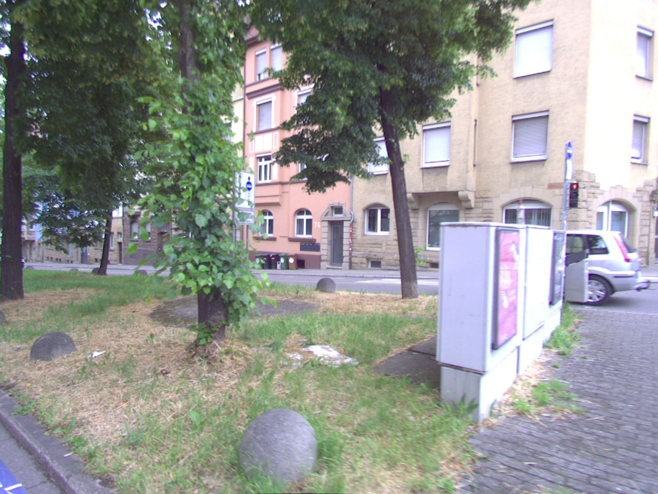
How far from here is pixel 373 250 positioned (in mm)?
20629

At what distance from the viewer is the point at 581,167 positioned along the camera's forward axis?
15086 mm

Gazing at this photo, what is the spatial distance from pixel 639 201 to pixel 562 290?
10.8 m

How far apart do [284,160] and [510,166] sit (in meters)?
12.6

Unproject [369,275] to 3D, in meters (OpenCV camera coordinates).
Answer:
(1.74, 1.19, 17.81)

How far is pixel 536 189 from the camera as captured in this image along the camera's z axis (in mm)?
16021

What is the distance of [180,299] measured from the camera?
352 inches

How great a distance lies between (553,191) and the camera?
1569 cm

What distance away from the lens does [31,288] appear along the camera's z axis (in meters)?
12.2

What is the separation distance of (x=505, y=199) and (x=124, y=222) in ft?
111

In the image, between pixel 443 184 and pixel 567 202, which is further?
pixel 443 184

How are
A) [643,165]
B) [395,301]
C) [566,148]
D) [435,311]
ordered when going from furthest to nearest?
[643,165]
[566,148]
[395,301]
[435,311]

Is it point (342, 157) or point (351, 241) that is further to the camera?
point (351, 241)

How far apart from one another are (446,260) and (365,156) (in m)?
4.78

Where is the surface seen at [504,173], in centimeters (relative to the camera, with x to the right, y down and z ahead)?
(697, -284, 1673)

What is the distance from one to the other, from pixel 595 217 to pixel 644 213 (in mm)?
2896

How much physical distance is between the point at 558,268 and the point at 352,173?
4.79m

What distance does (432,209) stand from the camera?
64.0ft

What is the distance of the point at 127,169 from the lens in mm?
11263

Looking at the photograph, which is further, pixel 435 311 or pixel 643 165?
pixel 643 165

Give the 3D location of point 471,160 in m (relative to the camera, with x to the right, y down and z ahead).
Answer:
(5.74, -3.39, 16.94)

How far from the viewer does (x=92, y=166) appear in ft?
31.5

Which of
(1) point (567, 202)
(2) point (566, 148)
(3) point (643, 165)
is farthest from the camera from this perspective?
(3) point (643, 165)
